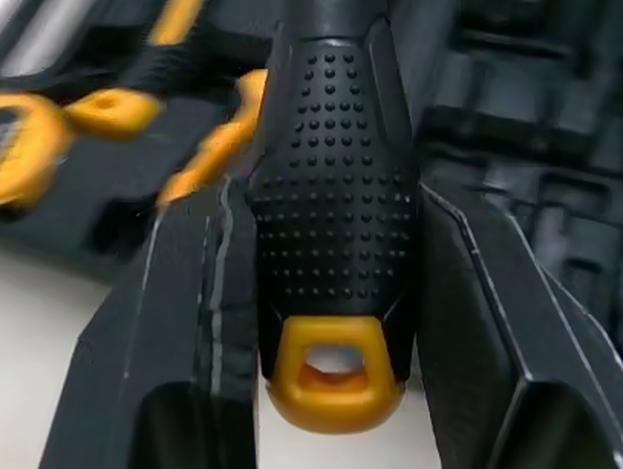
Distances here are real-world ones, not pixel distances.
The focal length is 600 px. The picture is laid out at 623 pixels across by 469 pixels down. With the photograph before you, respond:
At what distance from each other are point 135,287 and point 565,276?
172mm

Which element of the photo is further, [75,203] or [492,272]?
[75,203]

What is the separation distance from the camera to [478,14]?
24.6 centimetres

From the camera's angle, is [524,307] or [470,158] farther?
[470,158]

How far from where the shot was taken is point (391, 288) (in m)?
0.078

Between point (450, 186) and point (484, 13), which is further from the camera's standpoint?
point (484, 13)

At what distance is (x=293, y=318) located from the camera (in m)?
0.078

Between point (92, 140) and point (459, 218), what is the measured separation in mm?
178

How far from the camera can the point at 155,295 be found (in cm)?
6.2

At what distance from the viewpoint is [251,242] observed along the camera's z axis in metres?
0.072

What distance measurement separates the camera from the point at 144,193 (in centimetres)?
20.5

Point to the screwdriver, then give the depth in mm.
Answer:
[335, 196], 79 mm

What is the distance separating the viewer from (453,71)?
23.6 cm

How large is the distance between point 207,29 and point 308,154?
0.571 ft

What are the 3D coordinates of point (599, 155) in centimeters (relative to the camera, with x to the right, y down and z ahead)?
(10.3, -2.8, 22.0)

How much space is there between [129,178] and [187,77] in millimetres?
50

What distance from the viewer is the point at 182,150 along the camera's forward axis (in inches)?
8.39

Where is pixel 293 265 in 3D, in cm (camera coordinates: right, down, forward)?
(-0.3, 0.4, 7.8)
